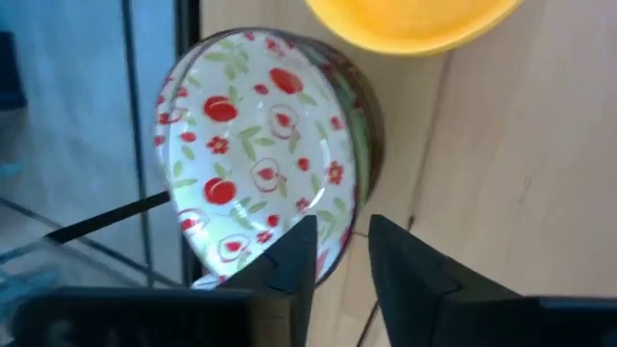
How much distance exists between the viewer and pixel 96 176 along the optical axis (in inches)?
71.00

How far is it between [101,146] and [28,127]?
0.703 metres

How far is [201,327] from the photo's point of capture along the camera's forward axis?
0.034 meters

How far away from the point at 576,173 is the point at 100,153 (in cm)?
204.1

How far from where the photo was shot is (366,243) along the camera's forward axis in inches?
11.53

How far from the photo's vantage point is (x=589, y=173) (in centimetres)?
21.0

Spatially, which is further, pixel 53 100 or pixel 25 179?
pixel 25 179

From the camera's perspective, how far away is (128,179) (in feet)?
5.521

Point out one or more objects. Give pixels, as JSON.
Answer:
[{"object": "bright yellow bowl", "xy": [415, 24]}]

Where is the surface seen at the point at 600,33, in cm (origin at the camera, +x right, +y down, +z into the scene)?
(17.7, -8.8, 19.0)

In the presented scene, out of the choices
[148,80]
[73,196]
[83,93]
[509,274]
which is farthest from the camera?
[73,196]

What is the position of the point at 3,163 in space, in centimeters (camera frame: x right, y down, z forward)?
(-218.6, -9.3, 219.3)

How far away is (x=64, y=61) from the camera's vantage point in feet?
5.442

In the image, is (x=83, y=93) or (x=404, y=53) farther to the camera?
(x=83, y=93)

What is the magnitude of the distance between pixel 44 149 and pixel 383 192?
7.979 ft

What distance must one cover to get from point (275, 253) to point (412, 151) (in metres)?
0.205

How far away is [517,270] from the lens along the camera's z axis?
0.804 ft

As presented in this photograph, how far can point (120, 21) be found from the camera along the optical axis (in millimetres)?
1411
